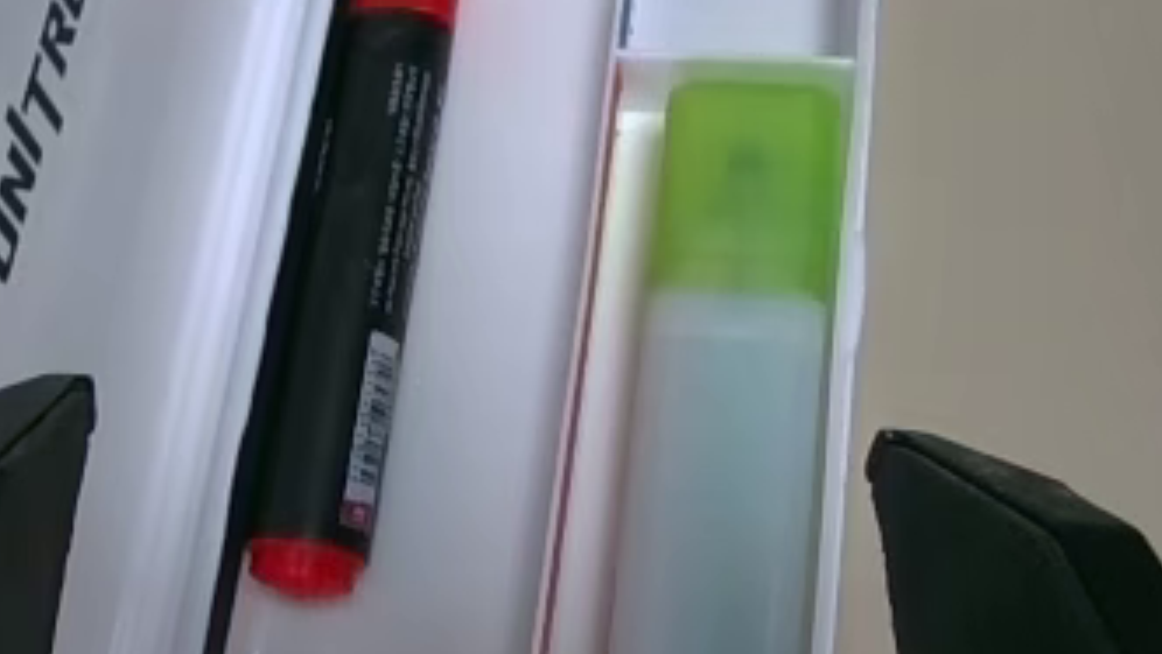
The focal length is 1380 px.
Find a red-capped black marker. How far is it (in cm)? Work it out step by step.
Pixel: (309, 536)
Edge pixels: (315, 220), (418, 239)
Apparent size = sqrt((418 - 315)**2 + (239 - 220)**2) = 105 px
Physical size ~ 1.6 cm
Depth = focal length * physical size / apparent size = 1380 * 1.6 / 105 = 21.0 cm
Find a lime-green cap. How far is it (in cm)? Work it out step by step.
Pixel: (754, 152)
Edge pixels: (658, 182), (836, 194)
Apparent size = sqrt((836 - 658)**2 + (194 - 182)**2) = 178 px
Physical size ~ 2.6 cm
Depth = focal length * physical size / apparent size = 1380 * 2.6 / 178 = 20.2 cm
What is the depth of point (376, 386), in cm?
20.5
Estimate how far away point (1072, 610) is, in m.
0.090
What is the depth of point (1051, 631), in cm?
9.2
